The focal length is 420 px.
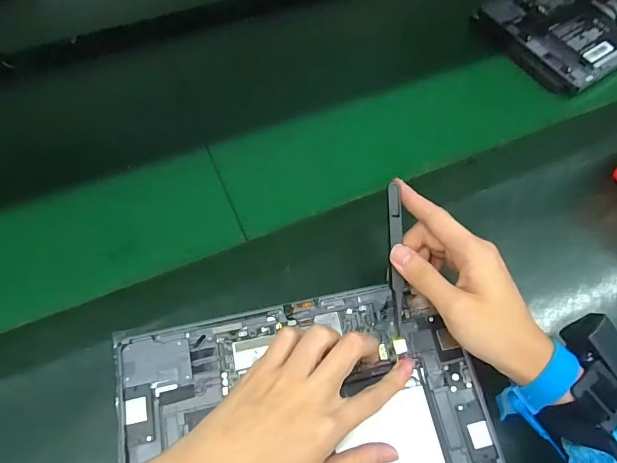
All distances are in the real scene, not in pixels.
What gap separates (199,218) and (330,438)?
0.824 ft

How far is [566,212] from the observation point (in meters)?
0.398

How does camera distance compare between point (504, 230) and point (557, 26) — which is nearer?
point (504, 230)

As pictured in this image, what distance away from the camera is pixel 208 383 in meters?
0.303

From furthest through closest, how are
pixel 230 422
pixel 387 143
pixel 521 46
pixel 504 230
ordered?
1. pixel 521 46
2. pixel 387 143
3. pixel 504 230
4. pixel 230 422

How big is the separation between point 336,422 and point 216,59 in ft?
1.940

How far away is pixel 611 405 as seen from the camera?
24.9cm

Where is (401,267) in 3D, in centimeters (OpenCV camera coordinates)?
(6.8, 2.7, 29.3)

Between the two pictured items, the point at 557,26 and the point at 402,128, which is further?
the point at 557,26

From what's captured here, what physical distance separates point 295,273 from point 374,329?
0.299 ft

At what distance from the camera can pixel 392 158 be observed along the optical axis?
0.447 meters

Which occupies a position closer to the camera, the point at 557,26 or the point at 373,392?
the point at 373,392

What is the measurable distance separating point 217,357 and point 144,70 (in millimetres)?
467

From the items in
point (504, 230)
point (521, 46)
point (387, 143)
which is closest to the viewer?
point (504, 230)

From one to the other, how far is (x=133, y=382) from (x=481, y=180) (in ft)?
1.201

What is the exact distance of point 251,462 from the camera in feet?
0.782

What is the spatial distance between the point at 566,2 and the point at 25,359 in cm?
73.0

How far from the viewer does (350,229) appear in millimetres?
394

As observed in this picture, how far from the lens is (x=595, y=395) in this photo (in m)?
0.251

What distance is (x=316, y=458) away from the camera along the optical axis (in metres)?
0.245

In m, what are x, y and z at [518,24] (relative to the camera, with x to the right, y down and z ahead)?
(0.268, -0.259, 0.528)

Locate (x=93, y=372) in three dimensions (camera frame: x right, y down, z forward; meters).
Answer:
(-0.168, 0.113, 0.336)

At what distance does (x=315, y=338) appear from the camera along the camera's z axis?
0.257 m
